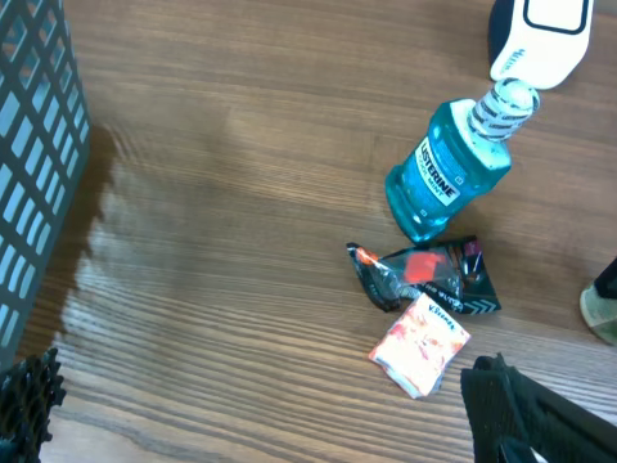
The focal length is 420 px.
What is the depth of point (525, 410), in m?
0.074
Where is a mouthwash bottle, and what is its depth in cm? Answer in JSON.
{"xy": [458, 162], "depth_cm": 31.6}
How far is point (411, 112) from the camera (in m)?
0.483
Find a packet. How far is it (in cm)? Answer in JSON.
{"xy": [427, 336], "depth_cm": 34.8}
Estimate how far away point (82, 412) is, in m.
0.336
